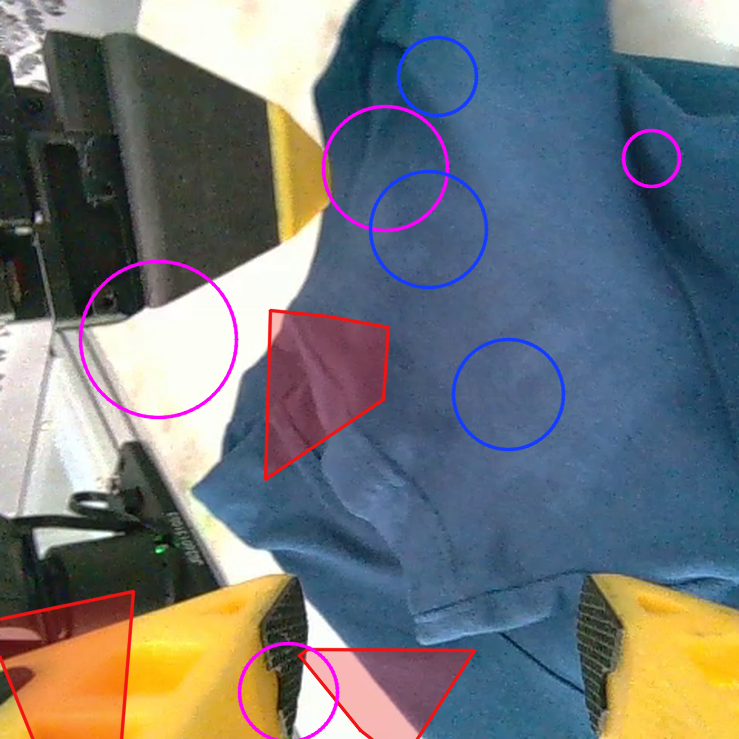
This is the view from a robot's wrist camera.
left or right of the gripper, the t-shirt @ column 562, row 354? right
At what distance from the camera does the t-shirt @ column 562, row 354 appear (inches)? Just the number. 6.8
